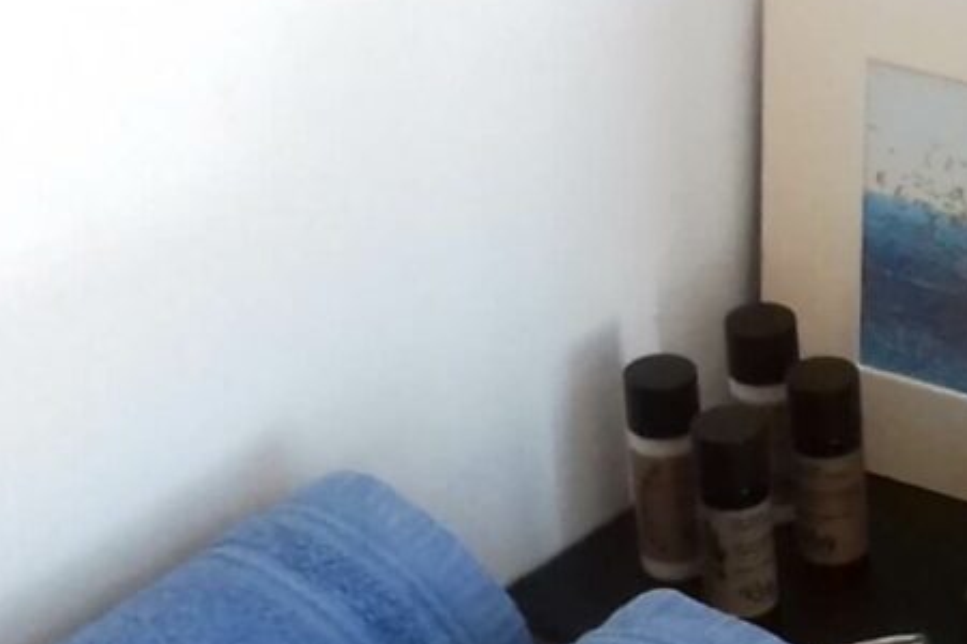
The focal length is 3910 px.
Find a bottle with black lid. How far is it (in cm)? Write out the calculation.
Pixel: (665, 462)
Endpoints: (658, 353), (671, 578)
Size in pixels = sqrt((671 - 658)^2 + (578 - 353)^2) = 225 px
True size: about 8.0 cm
Distance = focal length * true size / size in pixels = 3910 * 8.0 / 225 = 139.0 cm
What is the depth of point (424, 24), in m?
1.296
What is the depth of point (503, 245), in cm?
136.3
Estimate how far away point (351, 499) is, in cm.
125.3
